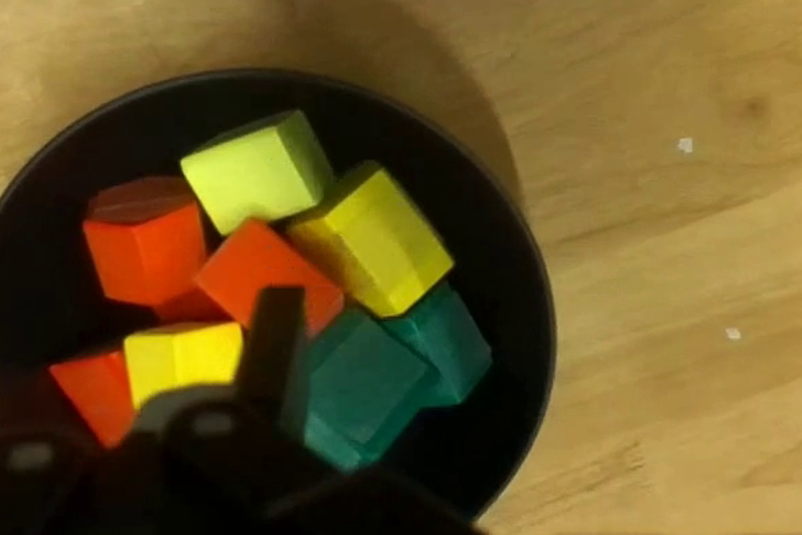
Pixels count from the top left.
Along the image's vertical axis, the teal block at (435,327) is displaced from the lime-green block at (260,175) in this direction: down.
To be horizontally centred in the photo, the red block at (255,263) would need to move right.
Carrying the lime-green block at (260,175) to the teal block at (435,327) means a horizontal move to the right in the frame.
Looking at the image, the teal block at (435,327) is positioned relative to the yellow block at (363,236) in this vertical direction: down.
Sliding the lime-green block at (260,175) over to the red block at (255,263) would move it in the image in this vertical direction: down.
